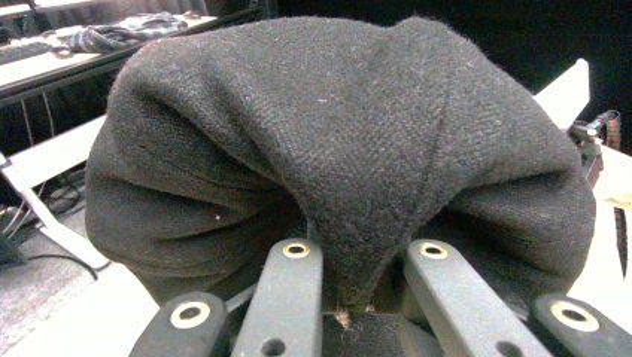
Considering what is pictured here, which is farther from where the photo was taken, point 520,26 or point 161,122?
point 520,26

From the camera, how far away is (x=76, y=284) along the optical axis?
4.027 feet

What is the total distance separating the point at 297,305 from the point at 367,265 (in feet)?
0.07

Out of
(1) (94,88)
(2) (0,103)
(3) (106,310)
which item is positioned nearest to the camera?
(3) (106,310)

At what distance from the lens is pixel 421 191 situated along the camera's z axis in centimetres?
6.7

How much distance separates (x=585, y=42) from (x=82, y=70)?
146.4cm

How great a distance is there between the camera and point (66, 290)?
1.21 metres

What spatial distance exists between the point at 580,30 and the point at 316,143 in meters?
1.23

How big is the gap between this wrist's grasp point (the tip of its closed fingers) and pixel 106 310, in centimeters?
43.6

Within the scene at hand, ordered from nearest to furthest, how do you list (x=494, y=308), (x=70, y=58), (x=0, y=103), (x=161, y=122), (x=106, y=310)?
1. (x=494, y=308)
2. (x=161, y=122)
3. (x=106, y=310)
4. (x=0, y=103)
5. (x=70, y=58)

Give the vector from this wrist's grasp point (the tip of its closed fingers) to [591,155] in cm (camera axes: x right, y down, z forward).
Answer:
(27.0, -3.1, 21.3)

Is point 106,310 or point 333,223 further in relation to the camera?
point 106,310

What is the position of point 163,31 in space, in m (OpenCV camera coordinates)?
(-0.529, -0.509, 1.111)

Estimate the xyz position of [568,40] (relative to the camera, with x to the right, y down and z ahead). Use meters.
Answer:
(0.763, -0.418, 0.970)

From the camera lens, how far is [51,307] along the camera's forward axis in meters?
1.16

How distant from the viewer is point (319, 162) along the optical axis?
0.07m

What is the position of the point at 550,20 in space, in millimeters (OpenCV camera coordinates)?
(704, -478, 963)

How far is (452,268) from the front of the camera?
2.75 inches

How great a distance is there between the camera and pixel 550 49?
1.02 metres

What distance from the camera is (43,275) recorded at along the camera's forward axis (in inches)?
50.09

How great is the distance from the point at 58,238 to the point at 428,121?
175.9 cm

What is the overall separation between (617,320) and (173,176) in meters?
0.49

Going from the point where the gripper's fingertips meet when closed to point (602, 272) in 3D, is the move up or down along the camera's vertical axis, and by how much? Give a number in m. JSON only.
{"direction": "down", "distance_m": 0.111}

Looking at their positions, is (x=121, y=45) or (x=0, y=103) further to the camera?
(x=121, y=45)

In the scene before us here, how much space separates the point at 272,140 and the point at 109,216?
0.06 metres

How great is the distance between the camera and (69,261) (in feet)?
4.33

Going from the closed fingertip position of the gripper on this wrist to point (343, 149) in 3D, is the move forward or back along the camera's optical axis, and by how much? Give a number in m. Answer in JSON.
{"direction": "back", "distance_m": 0.045}
